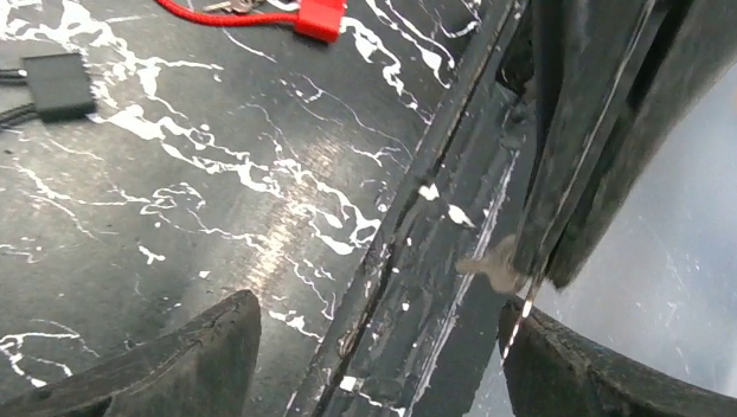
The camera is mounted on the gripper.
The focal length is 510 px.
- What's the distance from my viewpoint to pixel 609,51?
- 3.1 inches from the camera.
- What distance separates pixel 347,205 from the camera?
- That's 15.4 inches.
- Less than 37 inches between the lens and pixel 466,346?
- Yes.
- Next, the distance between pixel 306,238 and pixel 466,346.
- That's roughly 6.6 inches.
